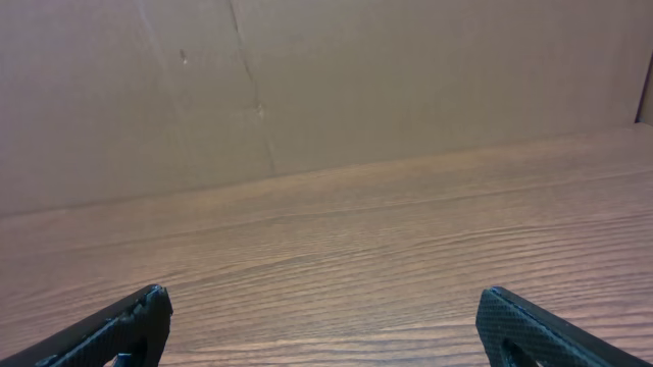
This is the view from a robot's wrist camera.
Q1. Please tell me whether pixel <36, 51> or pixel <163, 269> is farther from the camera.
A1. It would be pixel <36, 51>.

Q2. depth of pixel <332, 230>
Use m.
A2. Somewhere near 0.450 m.

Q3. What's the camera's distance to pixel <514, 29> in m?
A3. Roughly 0.526 m.

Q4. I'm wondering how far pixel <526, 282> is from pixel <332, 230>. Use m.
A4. Close to 0.230 m.

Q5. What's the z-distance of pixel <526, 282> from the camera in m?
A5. That's 0.317 m.

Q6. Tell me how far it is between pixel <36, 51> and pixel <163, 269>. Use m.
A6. Estimated: 0.438 m.

